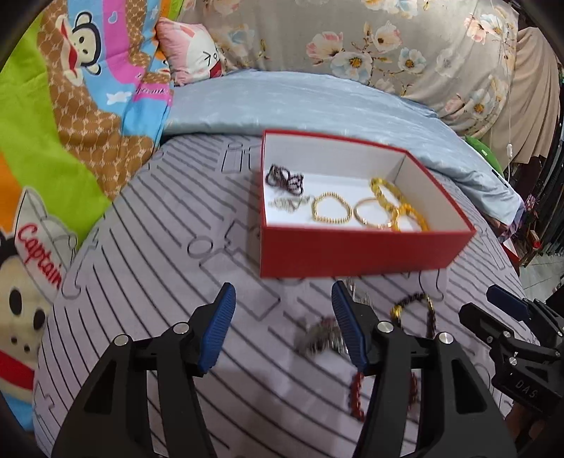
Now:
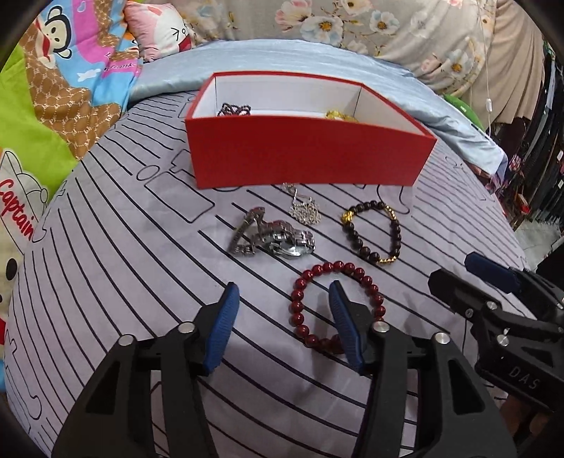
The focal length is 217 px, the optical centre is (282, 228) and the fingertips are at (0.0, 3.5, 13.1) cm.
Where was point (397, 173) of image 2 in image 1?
[436, 260]
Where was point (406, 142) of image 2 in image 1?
[450, 239]
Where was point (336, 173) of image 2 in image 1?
[387, 265]
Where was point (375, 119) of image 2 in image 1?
[418, 191]
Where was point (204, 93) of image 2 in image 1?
[263, 165]
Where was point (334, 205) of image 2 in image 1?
[385, 299]
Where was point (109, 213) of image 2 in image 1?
[162, 293]
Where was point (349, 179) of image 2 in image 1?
[397, 268]
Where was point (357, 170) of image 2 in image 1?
[404, 261]
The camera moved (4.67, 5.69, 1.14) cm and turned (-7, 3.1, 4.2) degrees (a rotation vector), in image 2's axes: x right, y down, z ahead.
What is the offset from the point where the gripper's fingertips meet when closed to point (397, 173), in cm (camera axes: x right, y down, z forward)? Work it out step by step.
Same point in image 1: (436, 260)
Lens distortion: too large to triangulate
Depth ≈ 19.5 cm
Right of the camera ≈ 11.8 cm
Down from the camera ≈ -5.6 cm
Offset = (right, down, depth) - fingertips = (11.8, -5.6, 19.5) - (0.0, 3.5, 13.1) = (11.8, -9.1, 6.4) cm
If I closed now, would that point be between the fingertips? no
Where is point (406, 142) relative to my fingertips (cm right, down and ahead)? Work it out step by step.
Same point in image 1: (450, 239)
Lens distortion: too large to triangulate
Depth ≈ 16.1 cm
Right of the camera ≈ 11.3 cm
Down from the camera ≈ -7.8 cm
Offset = (right, down, depth) - fingertips = (11.3, -7.8, 16.1) - (0.0, 3.5, 13.1) = (11.3, -11.3, 3.0) cm
If I closed now, would that point be between the fingertips? no
